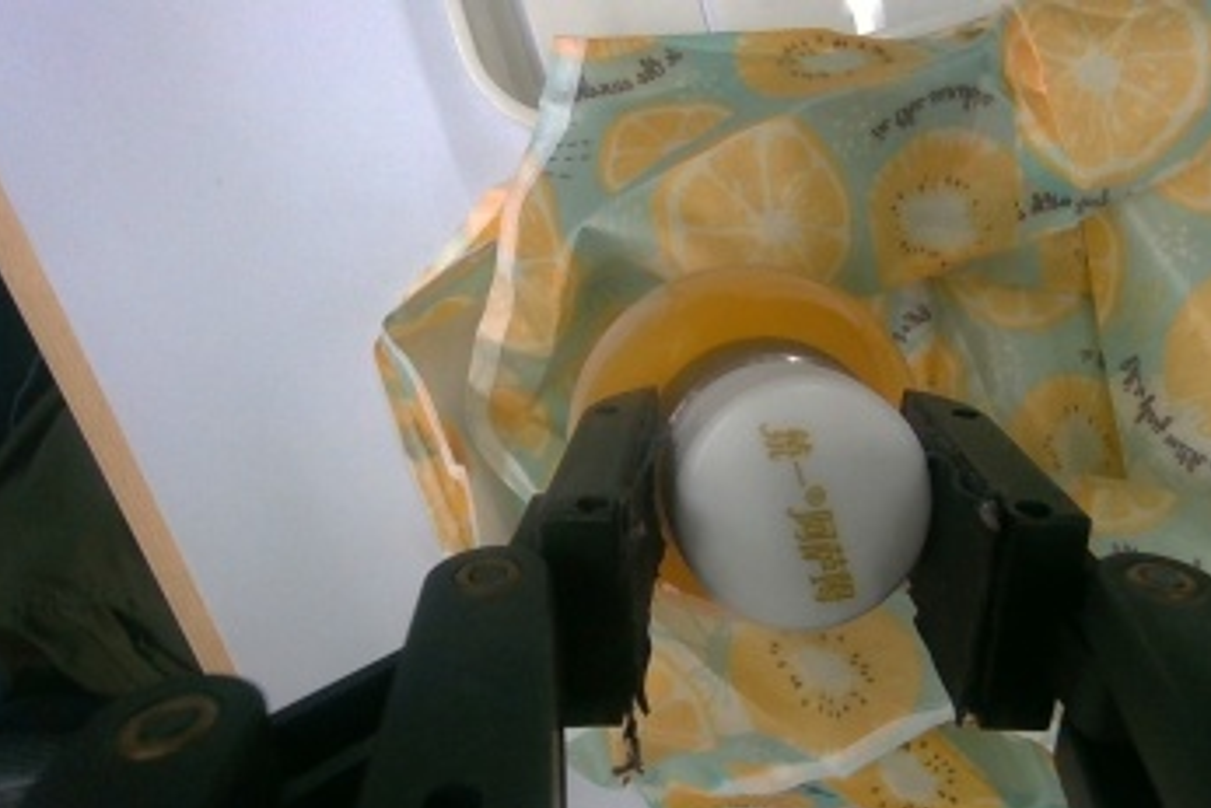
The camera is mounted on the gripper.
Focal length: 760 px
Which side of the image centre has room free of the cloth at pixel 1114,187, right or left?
left
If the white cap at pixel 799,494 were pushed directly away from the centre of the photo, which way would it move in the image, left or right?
right
